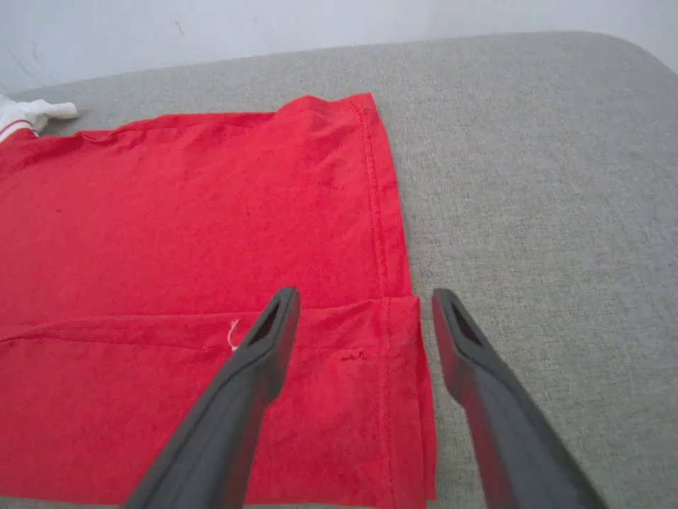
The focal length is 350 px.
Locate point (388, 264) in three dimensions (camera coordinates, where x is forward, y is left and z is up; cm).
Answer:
(18.2, -2.6, -0.6)

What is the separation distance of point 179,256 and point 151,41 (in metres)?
0.468

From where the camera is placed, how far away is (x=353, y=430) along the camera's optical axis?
5.61 inches

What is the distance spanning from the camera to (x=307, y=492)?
13.7 centimetres

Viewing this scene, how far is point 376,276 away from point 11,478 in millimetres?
186

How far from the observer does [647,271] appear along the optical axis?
0.549ft

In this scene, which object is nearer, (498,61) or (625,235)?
(625,235)

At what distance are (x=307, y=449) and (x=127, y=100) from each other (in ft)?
1.146

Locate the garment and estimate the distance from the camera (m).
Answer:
(162, 212), 0.225 m

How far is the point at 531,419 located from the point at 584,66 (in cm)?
35.4

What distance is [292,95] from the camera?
299 mm

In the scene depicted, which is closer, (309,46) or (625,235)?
(625,235)

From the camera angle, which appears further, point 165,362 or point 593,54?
point 593,54

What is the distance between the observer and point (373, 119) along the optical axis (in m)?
0.254

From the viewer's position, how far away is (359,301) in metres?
0.169

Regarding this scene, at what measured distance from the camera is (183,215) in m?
0.221

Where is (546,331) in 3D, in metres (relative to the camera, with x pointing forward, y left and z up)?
(0.159, -0.099, -0.037)

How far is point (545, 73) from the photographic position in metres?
0.287
